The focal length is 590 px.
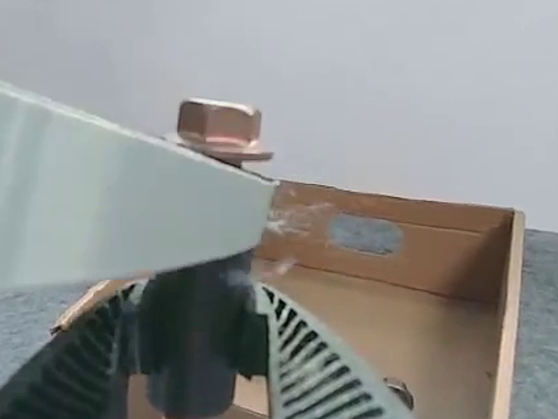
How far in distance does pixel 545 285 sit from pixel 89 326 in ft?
1.181

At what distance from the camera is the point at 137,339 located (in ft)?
0.366

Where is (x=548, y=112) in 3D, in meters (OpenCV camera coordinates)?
(0.196, -0.071, 0.433)

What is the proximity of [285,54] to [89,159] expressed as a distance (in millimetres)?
437

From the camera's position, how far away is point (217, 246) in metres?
0.095

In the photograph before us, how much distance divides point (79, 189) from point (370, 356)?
0.291m

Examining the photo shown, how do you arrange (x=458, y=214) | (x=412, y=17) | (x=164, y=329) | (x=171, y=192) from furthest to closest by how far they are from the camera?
(x=412, y=17) > (x=458, y=214) > (x=164, y=329) > (x=171, y=192)

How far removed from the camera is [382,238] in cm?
45.5

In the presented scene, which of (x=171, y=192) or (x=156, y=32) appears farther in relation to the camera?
(x=156, y=32)

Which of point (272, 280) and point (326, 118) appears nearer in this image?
point (272, 280)

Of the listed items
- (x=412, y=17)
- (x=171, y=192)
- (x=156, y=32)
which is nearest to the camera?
(x=171, y=192)

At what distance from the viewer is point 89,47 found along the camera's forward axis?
1.810ft

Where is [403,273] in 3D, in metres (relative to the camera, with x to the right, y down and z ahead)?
(0.082, 0.042, 0.393)

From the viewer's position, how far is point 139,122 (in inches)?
22.51

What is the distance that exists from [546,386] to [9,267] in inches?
12.43

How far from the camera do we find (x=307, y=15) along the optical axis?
0.465 metres

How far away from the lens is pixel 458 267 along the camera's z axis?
0.377 m

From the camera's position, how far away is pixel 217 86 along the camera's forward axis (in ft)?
1.712

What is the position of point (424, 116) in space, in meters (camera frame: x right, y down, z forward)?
(0.115, -0.074, 0.467)

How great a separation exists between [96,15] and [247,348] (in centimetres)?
49.1

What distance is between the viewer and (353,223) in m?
0.479

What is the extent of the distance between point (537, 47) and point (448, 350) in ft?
0.740

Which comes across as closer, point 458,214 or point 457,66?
point 458,214
